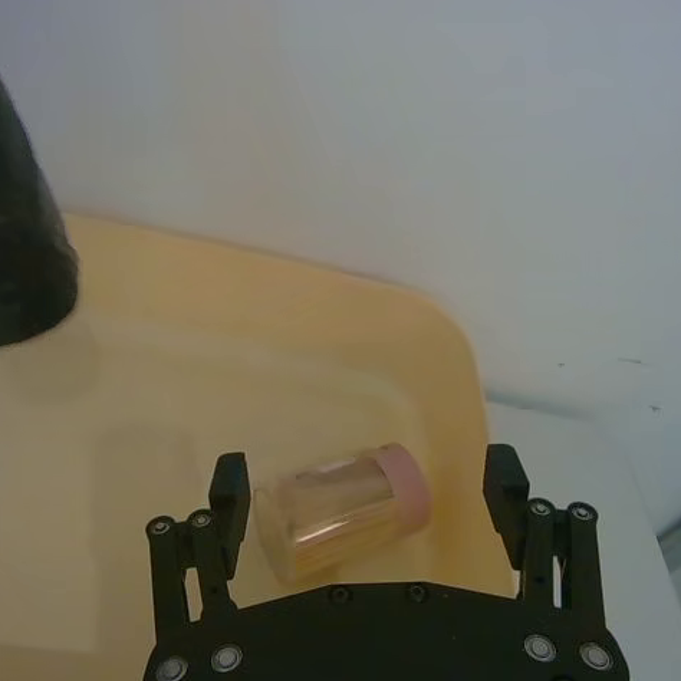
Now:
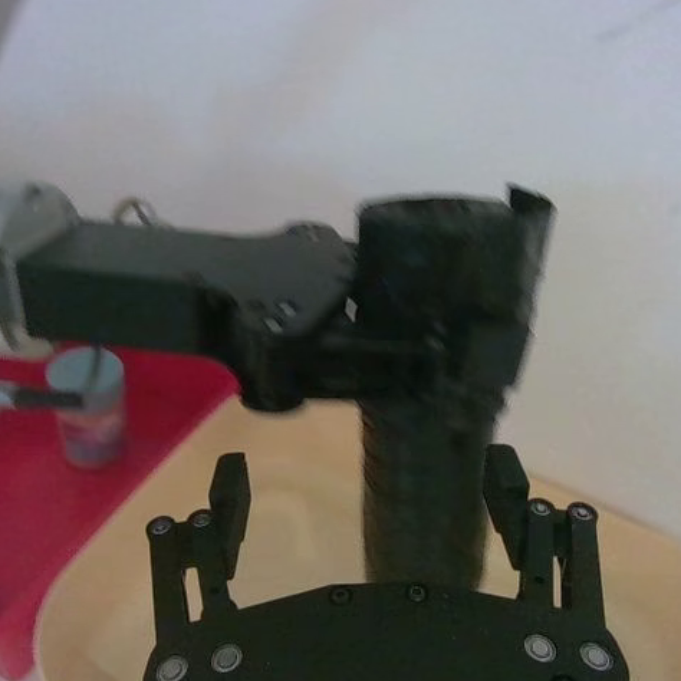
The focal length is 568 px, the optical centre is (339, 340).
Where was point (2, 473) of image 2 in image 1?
out of view
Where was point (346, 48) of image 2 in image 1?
out of view
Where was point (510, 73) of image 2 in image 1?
out of view
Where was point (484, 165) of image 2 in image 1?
out of view
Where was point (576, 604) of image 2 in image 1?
on the gripper
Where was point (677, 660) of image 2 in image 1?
[431, 406]
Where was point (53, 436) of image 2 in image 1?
out of view
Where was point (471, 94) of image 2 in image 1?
out of view
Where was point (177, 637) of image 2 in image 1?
on the gripper
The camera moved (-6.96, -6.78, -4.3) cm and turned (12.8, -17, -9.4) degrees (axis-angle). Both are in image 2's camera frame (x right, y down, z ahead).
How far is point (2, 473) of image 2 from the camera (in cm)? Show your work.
Same point in image 1: out of view, so can't triangulate
Depth by eye ≈ 40.2 cm
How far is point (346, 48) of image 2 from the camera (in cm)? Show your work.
Same point in image 1: out of view, so can't triangulate
Depth by eye ≈ 32.6 cm
